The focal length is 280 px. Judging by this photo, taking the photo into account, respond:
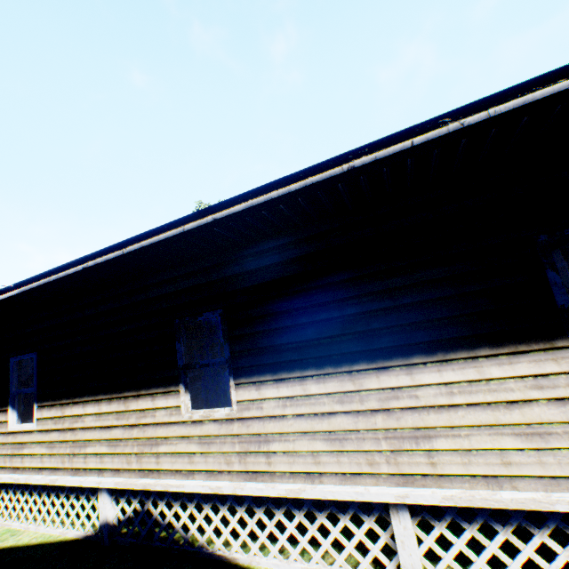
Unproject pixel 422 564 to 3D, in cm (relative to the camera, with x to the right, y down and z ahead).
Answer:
(169, 341, 347)

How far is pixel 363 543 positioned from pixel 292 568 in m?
1.02

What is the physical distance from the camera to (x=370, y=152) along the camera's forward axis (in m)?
2.56

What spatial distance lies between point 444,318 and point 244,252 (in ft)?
9.42

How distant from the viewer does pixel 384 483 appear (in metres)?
3.33

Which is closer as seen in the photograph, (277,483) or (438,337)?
(438,337)

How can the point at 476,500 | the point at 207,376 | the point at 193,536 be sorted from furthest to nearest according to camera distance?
the point at 207,376 → the point at 193,536 → the point at 476,500

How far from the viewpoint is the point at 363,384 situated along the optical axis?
140 inches

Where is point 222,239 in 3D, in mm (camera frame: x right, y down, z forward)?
(-902, -655, 4152)

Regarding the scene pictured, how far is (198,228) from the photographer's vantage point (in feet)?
11.0

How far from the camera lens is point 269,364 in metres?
4.07

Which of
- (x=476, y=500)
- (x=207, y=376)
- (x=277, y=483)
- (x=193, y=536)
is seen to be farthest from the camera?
(x=207, y=376)

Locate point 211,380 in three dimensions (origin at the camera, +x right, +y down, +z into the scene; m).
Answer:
(-2.10, 2.77, 8.16)

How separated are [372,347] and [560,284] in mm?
1993

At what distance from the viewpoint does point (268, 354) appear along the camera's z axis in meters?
4.10

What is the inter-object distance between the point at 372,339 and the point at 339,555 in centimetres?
271

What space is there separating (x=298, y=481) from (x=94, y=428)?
4048 millimetres

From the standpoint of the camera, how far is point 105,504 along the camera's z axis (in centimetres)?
499

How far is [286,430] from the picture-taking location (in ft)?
12.7

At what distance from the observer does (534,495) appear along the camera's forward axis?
108 inches

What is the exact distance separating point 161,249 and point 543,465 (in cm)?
509

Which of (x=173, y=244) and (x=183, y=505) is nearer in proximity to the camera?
(x=173, y=244)

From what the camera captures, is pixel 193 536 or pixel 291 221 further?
pixel 193 536
